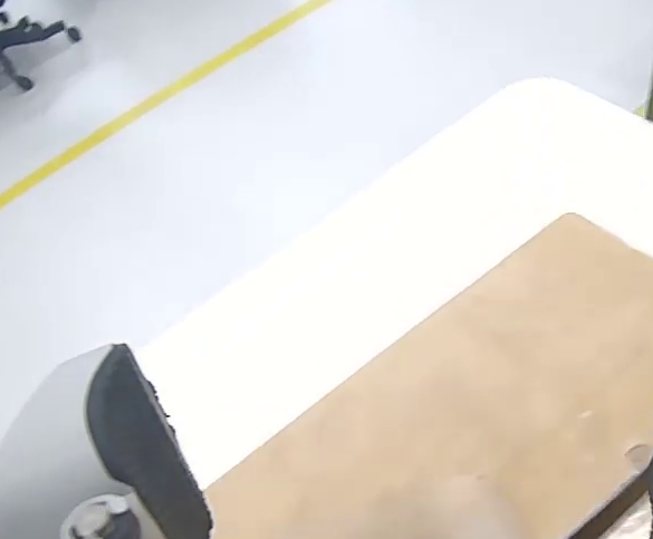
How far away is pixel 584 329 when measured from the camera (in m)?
0.220

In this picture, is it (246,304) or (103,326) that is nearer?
(246,304)

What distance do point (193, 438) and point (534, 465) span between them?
33.5 cm

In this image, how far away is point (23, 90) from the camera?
8.417ft

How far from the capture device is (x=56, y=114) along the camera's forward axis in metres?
2.338

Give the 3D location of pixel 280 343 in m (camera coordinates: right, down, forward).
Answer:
(-0.041, 0.066, 0.487)

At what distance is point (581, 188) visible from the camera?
1.597ft

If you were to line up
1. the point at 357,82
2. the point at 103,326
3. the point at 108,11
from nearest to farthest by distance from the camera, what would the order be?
1. the point at 103,326
2. the point at 357,82
3. the point at 108,11

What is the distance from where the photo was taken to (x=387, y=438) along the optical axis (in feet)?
0.730

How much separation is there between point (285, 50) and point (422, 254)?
1822 mm

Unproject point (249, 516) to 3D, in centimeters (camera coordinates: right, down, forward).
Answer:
(-3.4, 10.5, 22.3)

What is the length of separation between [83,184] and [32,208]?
18.6 centimetres

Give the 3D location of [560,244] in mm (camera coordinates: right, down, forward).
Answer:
(116, -14, 257)

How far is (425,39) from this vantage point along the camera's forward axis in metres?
1.910

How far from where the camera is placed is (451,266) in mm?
479

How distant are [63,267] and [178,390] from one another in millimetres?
1379

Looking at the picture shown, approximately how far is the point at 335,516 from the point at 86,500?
144 millimetres

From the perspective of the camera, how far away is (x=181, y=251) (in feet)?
5.207

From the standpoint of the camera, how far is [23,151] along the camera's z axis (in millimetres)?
2226

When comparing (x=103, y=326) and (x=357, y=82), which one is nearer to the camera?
(x=103, y=326)

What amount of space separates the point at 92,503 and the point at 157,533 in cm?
1.1

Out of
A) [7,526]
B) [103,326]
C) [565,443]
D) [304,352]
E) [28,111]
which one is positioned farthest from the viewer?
[28,111]
